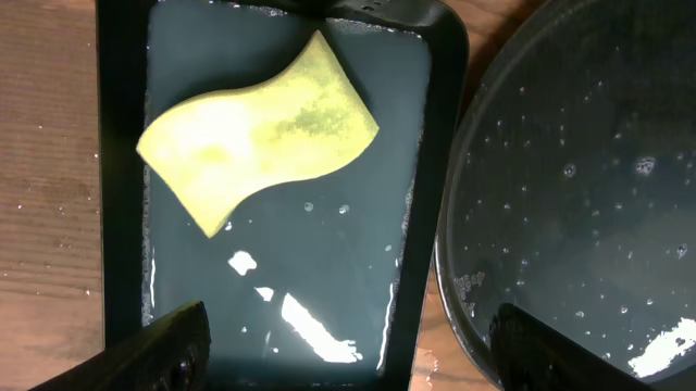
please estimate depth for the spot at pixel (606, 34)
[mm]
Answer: about 231 mm
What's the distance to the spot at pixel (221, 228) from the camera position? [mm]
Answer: about 231 mm
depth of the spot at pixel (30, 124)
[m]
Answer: about 0.209 m
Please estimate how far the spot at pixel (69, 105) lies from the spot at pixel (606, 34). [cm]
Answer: about 34.2 cm
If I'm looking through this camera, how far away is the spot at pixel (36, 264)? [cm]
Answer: about 22.6 cm
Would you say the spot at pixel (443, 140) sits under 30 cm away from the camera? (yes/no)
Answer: yes
